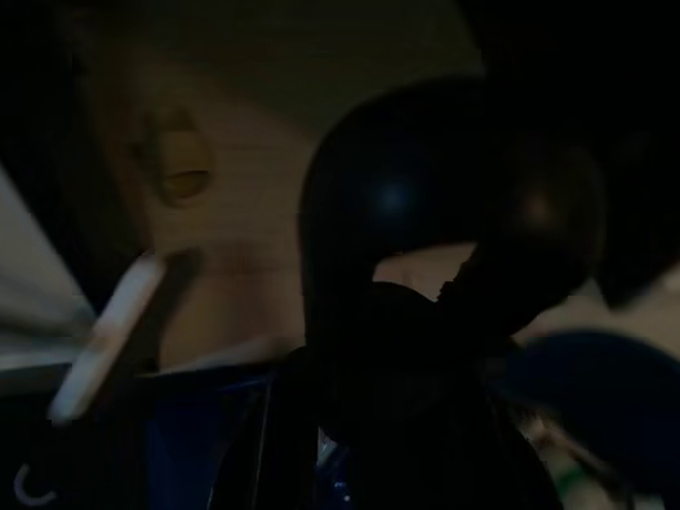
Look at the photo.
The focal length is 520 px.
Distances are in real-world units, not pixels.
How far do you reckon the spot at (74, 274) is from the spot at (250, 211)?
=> Roughly 40.6 cm
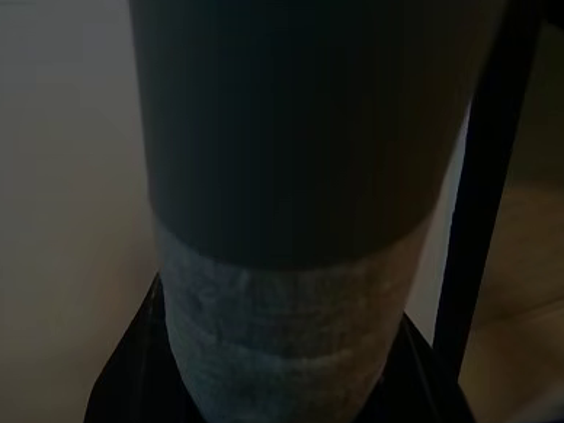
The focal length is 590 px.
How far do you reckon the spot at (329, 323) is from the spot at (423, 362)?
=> Roughly 2.5 cm
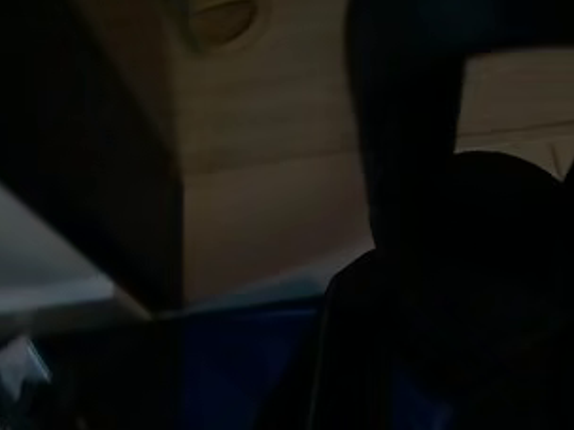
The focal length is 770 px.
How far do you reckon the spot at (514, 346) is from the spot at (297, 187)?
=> Roughly 73.6 cm
